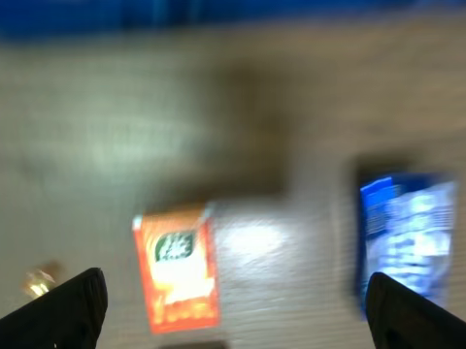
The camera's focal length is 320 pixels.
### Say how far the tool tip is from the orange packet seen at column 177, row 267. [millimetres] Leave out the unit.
80

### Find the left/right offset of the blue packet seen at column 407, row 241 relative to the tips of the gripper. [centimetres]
8.5 right

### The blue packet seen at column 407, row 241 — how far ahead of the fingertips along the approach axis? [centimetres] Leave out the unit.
5.9

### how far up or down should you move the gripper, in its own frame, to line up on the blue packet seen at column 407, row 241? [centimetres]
2.4 down

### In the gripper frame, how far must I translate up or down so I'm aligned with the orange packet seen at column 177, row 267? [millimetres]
46 down

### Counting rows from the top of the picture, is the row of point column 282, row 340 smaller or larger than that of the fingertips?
larger

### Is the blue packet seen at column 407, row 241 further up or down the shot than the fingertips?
up

